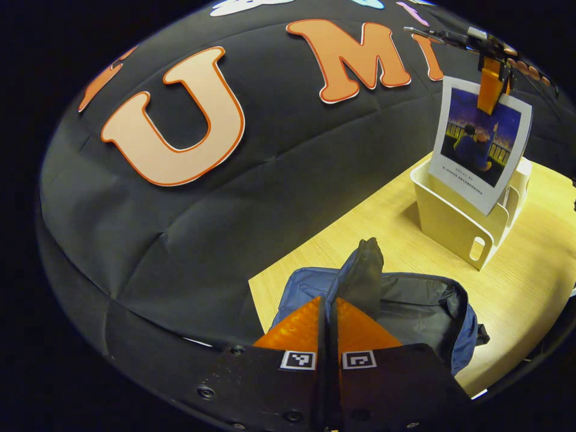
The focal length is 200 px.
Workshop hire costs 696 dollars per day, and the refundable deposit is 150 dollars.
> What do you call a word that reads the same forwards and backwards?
A palindrome.
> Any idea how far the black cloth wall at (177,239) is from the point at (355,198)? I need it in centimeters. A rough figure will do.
approximately 55cm
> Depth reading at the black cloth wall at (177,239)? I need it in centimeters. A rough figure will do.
approximately 45cm
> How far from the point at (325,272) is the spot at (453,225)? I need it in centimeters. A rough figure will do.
approximately 29cm
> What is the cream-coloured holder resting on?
The light wooden table.
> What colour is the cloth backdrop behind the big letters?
The cloth backdrop is black.
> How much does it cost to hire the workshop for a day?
696 dollars.
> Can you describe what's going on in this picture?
A gripper with orange fingers is pointed at a light wooden table holding an open blue bag and a cream-coloured holder. Another orange-tipped gripper at the upper right holds a printed picture above the holder. Behind the table is a dark cloth backdrop decorated with large letters.
